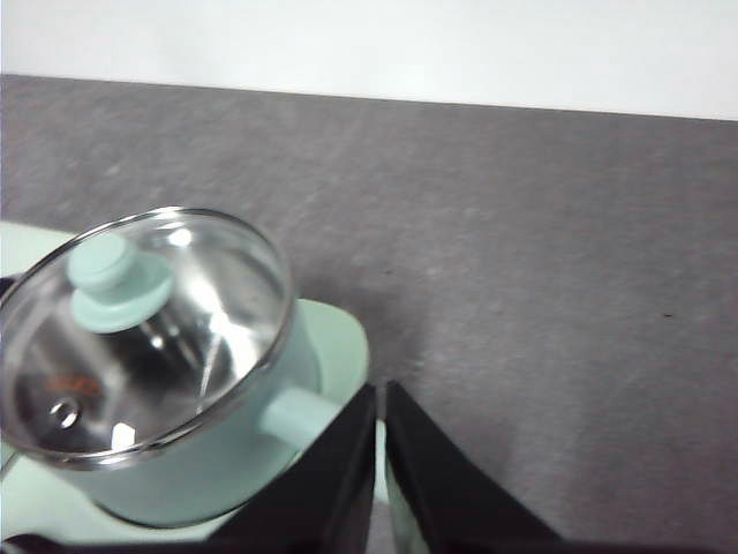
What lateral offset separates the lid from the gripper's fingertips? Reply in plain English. Looks like 14.0 cm to the left.
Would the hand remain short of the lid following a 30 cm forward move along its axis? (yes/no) No.
